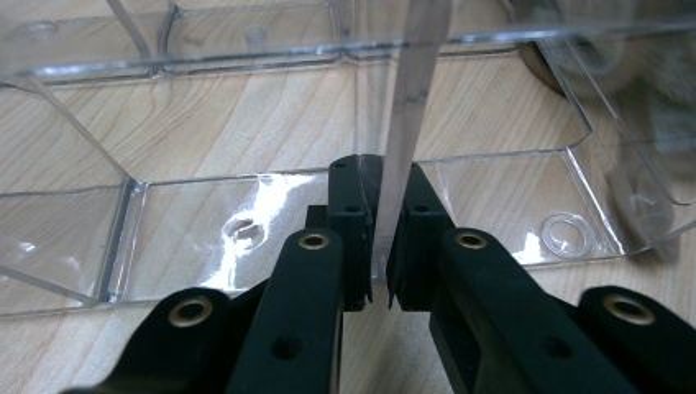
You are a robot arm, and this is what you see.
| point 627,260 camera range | 11 cm. |
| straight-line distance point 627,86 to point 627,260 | 7 cm. |
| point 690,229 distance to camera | 11 cm. |
